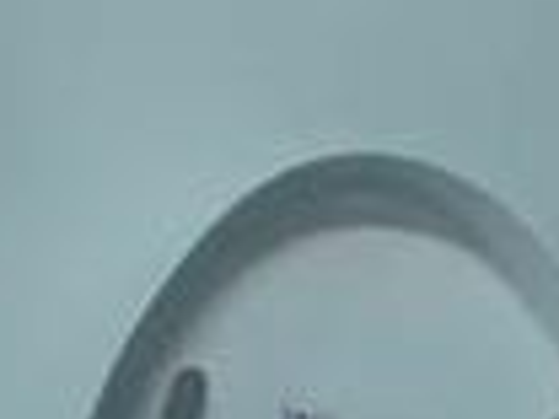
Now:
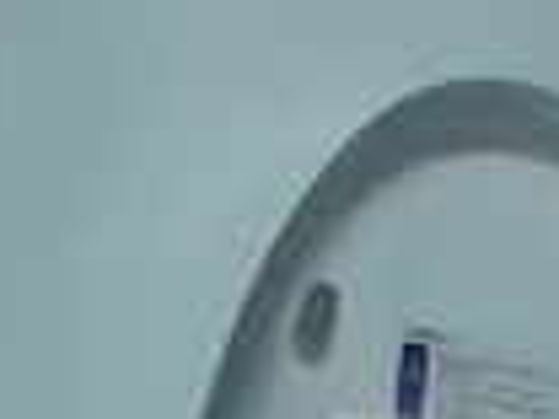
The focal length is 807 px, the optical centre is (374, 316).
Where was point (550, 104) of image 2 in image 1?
[431, 177]
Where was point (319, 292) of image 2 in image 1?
[187, 378]
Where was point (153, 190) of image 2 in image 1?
[19, 268]
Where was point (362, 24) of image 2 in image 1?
[240, 94]
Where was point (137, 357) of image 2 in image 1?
out of view
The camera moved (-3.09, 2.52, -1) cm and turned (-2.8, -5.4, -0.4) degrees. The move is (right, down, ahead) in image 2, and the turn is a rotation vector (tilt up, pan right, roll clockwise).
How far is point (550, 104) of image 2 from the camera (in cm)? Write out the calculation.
In image 1: (431, 177)
Lens distortion: too large to triangulate
Depth ~ 52.6 cm
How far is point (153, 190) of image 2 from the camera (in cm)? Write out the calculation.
In image 1: (19, 268)
Lens distortion: too large to triangulate
Depth ~ 49.4 cm
